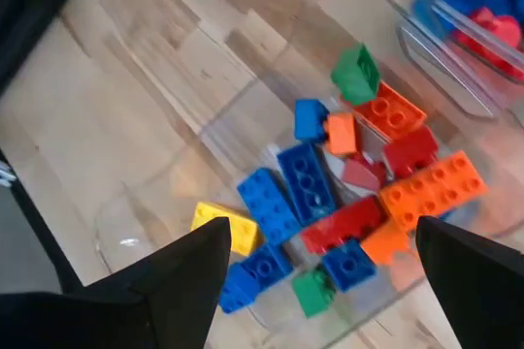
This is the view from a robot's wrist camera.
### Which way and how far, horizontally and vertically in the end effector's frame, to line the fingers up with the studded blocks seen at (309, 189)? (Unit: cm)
0.1 cm to the left, then 4.4 cm down

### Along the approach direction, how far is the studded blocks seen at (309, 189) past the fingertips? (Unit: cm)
14.0 cm

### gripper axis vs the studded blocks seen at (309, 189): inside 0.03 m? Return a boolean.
False

